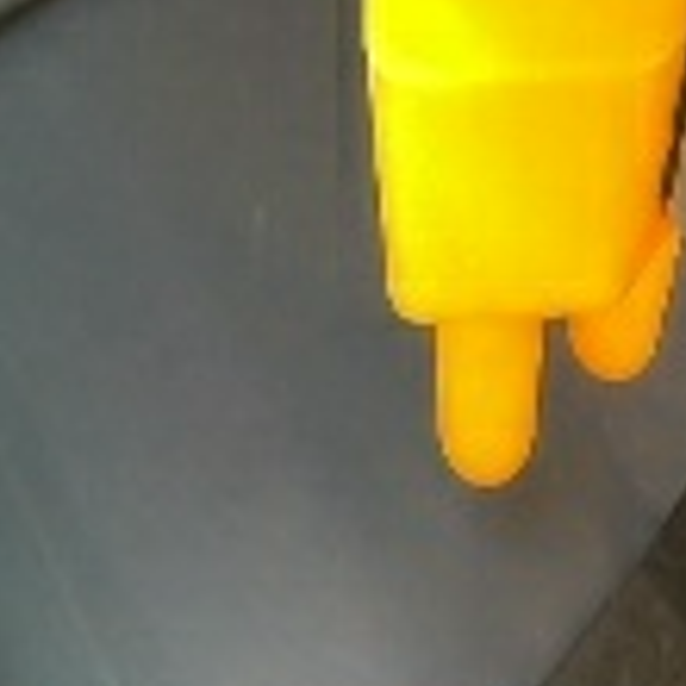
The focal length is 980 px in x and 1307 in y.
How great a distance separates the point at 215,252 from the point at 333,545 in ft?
0.227

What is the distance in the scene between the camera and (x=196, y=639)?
22.9cm

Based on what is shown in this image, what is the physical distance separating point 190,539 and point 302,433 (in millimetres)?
31

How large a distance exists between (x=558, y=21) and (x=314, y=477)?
0.135m

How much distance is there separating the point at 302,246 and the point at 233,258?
18 mm

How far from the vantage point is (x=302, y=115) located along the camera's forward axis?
27.8cm

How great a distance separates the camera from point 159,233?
269mm

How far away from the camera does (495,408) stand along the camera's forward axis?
170mm

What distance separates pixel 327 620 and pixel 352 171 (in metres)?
0.092

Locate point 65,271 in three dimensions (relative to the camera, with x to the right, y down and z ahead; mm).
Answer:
(-72, -15, 267)

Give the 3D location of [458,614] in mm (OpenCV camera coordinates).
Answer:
(26, 45, 224)

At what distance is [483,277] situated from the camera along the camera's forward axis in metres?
0.144

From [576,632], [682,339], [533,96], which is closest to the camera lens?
[533,96]

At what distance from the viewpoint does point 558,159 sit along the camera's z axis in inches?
5.03

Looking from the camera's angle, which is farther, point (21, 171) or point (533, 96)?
point (21, 171)

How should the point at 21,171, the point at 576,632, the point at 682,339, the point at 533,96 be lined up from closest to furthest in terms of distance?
1. the point at 533,96
2. the point at 576,632
3. the point at 682,339
4. the point at 21,171

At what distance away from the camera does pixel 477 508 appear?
232 millimetres

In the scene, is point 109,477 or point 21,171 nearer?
point 109,477

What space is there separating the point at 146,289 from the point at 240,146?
0.040 meters

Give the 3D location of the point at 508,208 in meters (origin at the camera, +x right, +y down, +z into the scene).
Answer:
(0.023, -0.014, 0.135)

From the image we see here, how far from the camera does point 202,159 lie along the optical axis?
0.276 m

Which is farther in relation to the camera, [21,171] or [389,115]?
[21,171]

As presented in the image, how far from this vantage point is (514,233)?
138mm
